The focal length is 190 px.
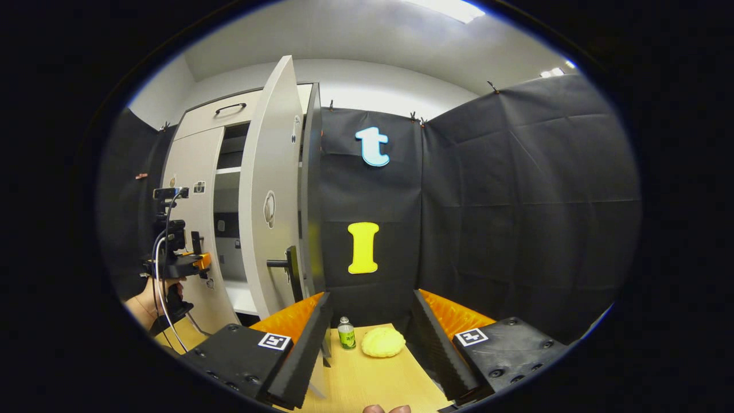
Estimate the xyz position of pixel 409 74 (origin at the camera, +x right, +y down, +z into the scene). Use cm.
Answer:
(47.4, -176.8, 152.4)

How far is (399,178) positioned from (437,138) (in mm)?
393

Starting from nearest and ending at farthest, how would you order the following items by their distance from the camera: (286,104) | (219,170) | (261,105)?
(261,105), (286,104), (219,170)

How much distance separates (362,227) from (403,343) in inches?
26.08

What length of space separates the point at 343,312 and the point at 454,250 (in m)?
0.718

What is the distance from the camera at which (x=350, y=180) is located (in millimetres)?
951

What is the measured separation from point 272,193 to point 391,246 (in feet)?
2.791

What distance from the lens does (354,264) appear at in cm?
93.1

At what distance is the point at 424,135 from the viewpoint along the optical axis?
44.14 inches

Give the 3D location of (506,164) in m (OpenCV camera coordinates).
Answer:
(0.601, -0.231, 0.618)

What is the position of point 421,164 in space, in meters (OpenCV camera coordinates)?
(0.339, -0.336, 1.102)

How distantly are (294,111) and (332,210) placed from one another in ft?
2.108

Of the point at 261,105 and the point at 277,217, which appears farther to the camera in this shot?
the point at 277,217

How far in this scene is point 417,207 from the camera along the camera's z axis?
41.75 inches

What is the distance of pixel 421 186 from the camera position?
1.085m

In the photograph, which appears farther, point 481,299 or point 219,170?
point 481,299

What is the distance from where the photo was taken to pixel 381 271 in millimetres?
973

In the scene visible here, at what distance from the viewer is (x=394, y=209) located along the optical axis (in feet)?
3.339

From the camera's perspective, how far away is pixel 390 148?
104.5 centimetres

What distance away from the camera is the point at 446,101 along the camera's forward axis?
1.512 m

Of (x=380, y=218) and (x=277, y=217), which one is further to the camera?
(x=380, y=218)

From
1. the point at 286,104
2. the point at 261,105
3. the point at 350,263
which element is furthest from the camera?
the point at 350,263

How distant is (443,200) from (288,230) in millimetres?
842
